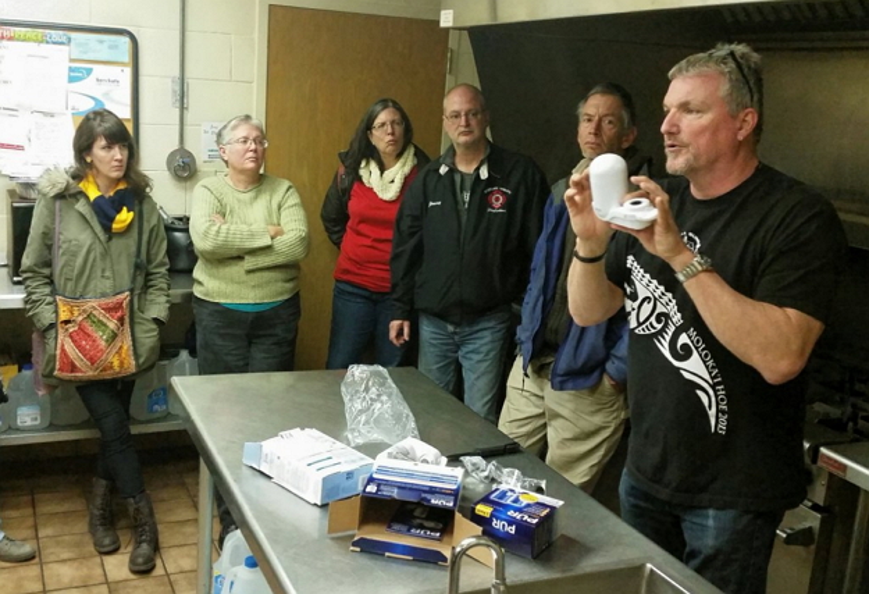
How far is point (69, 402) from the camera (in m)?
3.16
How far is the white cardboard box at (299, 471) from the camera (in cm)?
150.0
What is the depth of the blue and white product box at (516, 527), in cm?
133.4
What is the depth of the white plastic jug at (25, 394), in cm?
311.7
